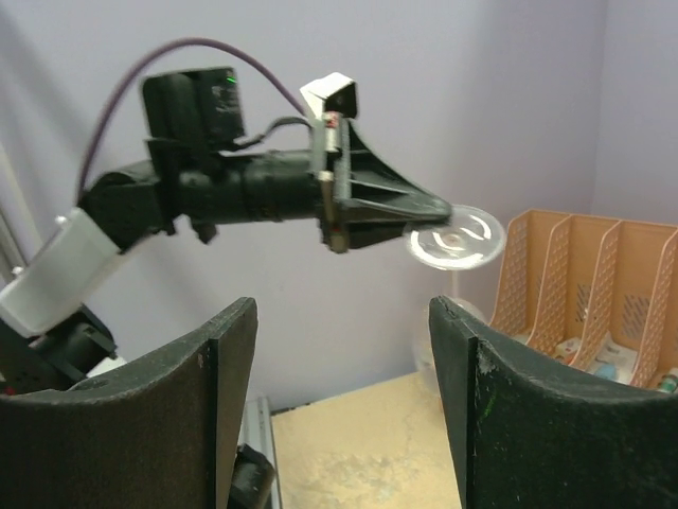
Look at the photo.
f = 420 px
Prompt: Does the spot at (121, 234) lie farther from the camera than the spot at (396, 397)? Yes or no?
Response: No.

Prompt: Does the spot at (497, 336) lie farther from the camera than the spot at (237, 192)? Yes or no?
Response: No.

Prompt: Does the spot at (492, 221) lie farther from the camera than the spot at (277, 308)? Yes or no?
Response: No.

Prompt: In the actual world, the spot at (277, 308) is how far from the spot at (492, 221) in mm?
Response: 549 mm.

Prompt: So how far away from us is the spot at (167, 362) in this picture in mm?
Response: 89 mm.

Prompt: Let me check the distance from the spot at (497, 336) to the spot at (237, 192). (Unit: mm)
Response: 256 mm.

